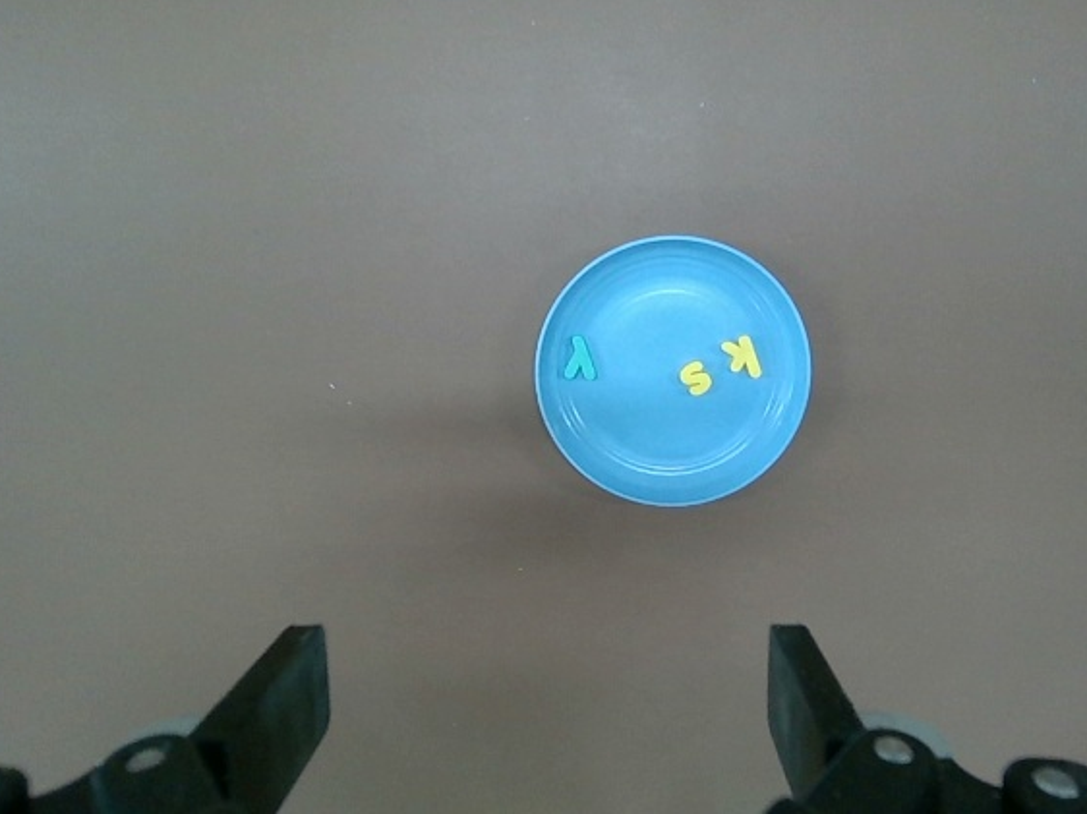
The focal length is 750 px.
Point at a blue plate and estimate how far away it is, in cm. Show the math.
Location: (672, 350)
Edges: (536, 371), (809, 371)
Size in the image = 809 - 536 = 273 px
Real size ~ 19.5 cm
Distance from the camera = focal length * real size / size in the image = 750 * 19.5 / 273 = 53.6 cm
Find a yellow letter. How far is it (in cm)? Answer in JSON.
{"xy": [697, 379], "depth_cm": 55.4}
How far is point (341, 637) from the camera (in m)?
0.596
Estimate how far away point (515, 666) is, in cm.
59.9
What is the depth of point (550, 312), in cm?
52.7
